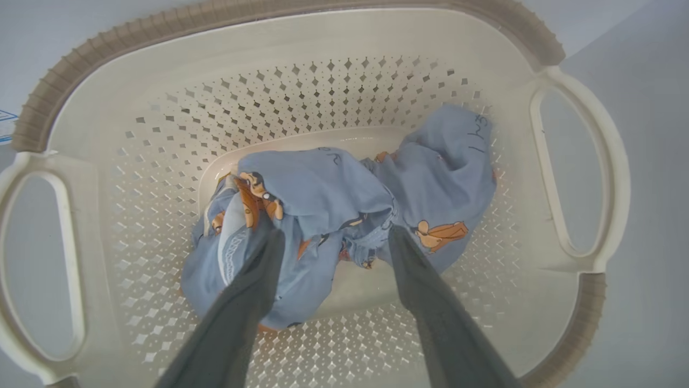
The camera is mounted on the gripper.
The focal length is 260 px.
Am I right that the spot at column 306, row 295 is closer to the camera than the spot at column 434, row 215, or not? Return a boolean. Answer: false
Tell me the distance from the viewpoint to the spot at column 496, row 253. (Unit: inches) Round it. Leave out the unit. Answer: 7
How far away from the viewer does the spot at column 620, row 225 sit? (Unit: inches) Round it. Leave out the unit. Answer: 5
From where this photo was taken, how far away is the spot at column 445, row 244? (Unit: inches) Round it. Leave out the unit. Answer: 7
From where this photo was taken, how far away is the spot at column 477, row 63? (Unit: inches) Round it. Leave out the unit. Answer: 6
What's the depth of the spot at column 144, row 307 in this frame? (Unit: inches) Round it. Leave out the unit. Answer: 6
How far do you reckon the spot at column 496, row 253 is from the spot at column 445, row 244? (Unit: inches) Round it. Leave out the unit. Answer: 2
